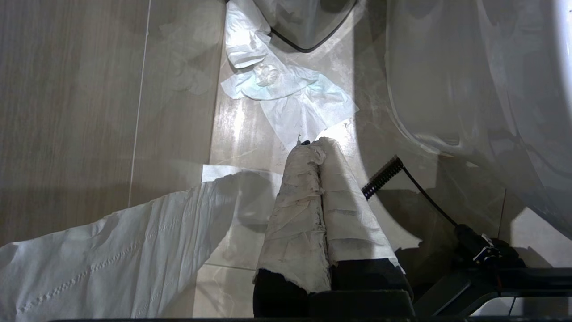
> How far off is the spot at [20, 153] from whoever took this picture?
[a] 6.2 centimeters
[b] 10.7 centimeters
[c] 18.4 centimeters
c
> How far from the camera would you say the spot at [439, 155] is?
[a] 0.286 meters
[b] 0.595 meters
b
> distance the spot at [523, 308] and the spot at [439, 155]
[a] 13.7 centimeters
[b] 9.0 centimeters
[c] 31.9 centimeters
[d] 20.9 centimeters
c
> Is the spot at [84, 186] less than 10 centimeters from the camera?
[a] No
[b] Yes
a
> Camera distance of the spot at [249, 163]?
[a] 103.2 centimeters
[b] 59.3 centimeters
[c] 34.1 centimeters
b
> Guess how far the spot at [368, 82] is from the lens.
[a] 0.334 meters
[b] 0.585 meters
b
